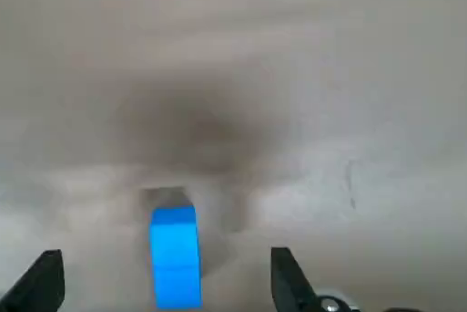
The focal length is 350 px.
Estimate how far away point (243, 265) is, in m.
0.171
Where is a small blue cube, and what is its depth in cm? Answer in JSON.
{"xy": [173, 225], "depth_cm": 14.2}
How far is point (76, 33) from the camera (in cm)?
15.4
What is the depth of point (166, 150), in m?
0.162
